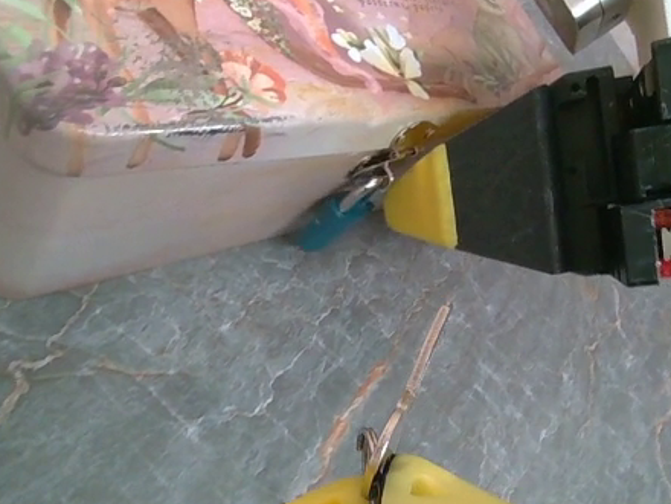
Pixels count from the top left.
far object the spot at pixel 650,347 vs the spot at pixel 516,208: The spot at pixel 650,347
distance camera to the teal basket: No teal basket in this image
